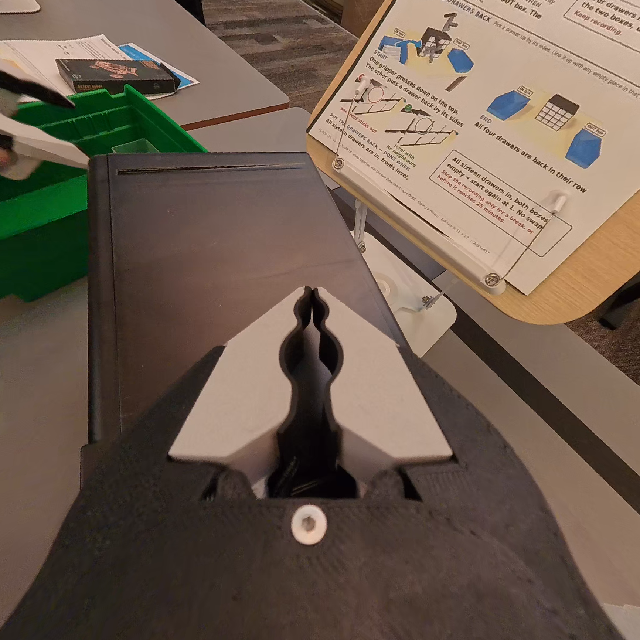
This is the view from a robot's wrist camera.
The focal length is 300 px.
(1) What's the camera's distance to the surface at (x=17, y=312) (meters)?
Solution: 0.344 meters
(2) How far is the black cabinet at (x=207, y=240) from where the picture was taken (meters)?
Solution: 0.178 meters
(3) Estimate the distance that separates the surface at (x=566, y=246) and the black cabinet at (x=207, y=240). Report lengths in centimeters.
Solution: 29.4 centimeters
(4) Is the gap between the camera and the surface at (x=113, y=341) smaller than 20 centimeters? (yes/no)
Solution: Yes
